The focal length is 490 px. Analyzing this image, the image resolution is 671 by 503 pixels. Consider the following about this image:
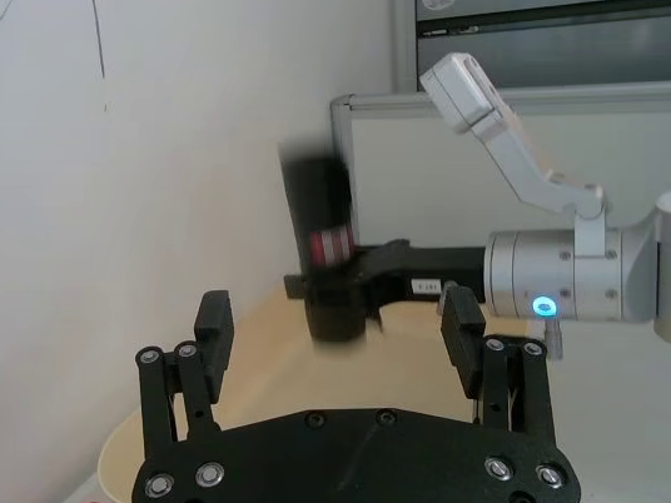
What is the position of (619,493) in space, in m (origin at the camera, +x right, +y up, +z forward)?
(0.228, -0.195, 0.394)

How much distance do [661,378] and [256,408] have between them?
42.6 centimetres

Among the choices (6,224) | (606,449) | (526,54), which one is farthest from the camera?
(526,54)

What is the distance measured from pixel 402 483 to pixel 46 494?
1.385ft

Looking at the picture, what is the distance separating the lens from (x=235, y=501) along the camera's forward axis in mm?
98

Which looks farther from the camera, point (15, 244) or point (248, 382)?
point (248, 382)

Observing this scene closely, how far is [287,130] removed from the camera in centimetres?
66.0

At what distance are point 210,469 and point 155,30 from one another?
42.7cm

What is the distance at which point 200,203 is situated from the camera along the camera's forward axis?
1.726ft

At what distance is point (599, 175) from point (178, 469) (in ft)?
2.321

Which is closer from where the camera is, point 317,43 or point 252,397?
point 252,397

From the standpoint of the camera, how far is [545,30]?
2.748 feet

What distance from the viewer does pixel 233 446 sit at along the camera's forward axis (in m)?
0.110

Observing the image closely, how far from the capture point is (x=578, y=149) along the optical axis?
0.671 m

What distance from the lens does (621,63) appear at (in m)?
0.817

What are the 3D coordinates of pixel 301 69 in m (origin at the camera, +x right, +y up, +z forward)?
(-0.047, 0.244, 0.666)

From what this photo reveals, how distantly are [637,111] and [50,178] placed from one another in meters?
0.659

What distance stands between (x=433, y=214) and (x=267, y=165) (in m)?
0.295

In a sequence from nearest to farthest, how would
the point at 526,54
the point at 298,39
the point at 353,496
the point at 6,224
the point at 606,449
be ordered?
the point at 353,496, the point at 6,224, the point at 606,449, the point at 298,39, the point at 526,54

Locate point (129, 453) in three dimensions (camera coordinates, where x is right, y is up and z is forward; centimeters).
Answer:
(-15.9, -15.6, 37.0)

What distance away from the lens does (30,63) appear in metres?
0.339

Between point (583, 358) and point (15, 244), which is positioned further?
point (583, 358)

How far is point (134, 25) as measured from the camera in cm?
41.0
